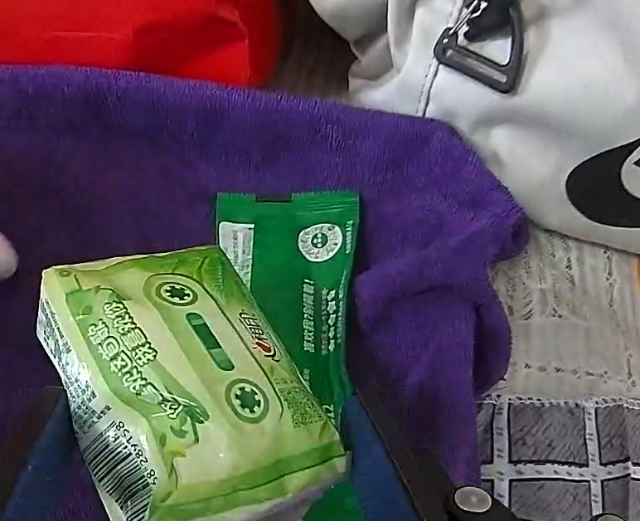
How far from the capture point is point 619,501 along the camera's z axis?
0.15 meters

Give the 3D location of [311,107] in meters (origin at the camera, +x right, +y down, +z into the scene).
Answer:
(-0.002, -0.058, 0.190)

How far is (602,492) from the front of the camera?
0.15 m

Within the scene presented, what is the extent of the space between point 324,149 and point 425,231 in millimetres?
53

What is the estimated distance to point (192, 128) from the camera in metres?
0.19

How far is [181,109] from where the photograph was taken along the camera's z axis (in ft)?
0.63

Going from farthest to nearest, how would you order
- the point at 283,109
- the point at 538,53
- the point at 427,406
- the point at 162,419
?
the point at 283,109
the point at 538,53
the point at 427,406
the point at 162,419

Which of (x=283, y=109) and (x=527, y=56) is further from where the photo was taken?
(x=283, y=109)

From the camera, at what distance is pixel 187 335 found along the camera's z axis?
0.355 feet

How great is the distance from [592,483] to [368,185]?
141mm

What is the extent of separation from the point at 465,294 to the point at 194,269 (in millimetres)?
80

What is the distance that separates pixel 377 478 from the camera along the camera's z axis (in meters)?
0.09

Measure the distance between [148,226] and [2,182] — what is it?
0.244ft

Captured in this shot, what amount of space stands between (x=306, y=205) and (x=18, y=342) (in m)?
0.12

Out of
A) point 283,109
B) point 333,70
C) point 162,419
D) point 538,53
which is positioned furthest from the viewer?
point 333,70

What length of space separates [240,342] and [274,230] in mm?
81

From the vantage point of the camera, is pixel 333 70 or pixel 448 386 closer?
pixel 448 386

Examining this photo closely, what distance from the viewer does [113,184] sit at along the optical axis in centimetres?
19.3

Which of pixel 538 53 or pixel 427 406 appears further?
pixel 538 53

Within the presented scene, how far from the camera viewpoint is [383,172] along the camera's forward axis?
7.47 inches

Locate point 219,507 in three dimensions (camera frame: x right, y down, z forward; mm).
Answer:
(-17, 46, 86)

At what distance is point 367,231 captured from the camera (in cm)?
18.5

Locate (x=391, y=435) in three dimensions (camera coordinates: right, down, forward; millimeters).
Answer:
(15, 34, 97)
